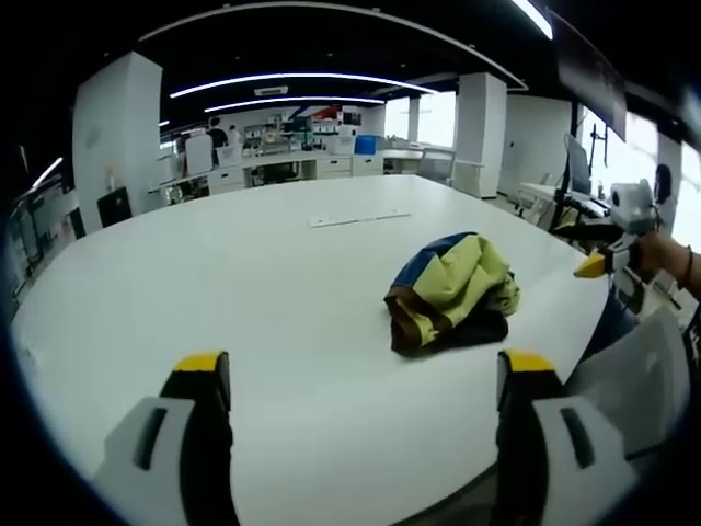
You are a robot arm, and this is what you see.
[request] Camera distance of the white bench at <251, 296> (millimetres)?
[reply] It's roughly 337 millimetres from the lens.
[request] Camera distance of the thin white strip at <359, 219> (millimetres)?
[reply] It's roughly 624 millimetres from the lens.
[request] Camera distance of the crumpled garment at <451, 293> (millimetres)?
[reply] It's roughly 271 millimetres from the lens.
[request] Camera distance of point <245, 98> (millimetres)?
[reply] It's roughly 4732 millimetres from the lens.
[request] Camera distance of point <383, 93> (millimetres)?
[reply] It's roughly 5982 millimetres from the lens.
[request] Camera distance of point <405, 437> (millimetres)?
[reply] It's roughly 165 millimetres from the lens.
